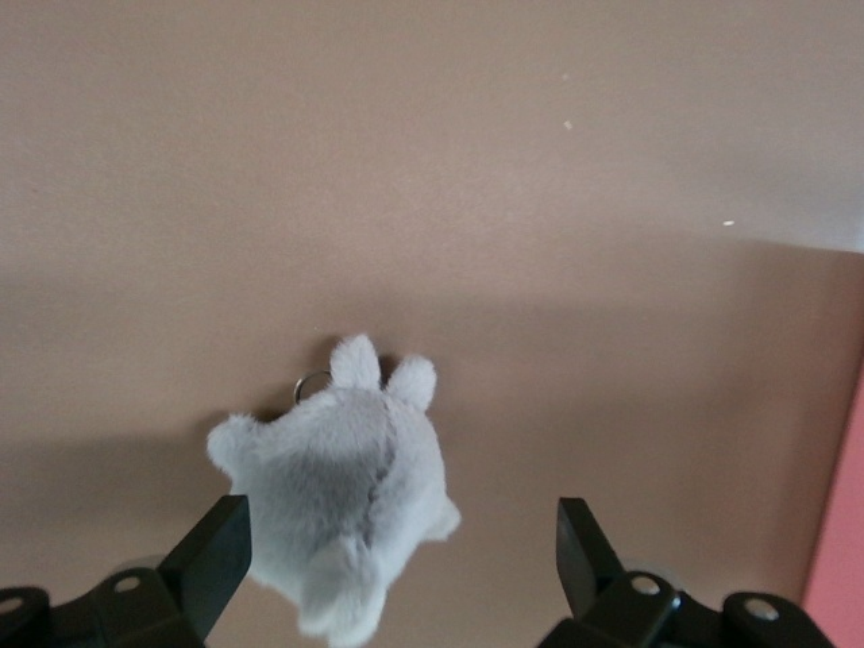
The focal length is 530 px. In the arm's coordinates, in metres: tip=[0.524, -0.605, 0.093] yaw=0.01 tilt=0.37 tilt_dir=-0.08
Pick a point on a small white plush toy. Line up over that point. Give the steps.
Small white plush toy: pixel (344, 493)
Where the gripper would land: (372, 482)
Error right in the picture ≈ -0.011 m
Error up in the picture ≈ -0.004 m
Picture right, in the arm's axes = (cos(yaw), sin(yaw)) = (cos(0.01), sin(0.01)) = (1.000, 0.010)
Picture up, in the arm's axes = (-sin(yaw), cos(yaw)) = (-0.010, 1.000)
Move = error right × picture right + error up × picture up = -0.011 × (1.000, 0.010) + (-0.004) × (-0.010, 1.000) = (-0.011, -0.004) m
Goal = tip + move = (0.524, -0.605) + (-0.011, -0.004) = (0.513, -0.609) m
Distance to move = √((-0.011)² + (-0.004)²) = 0.012 m
Lined up to begin with (within 0.02 m)? 0.012 < 0.02, so yes
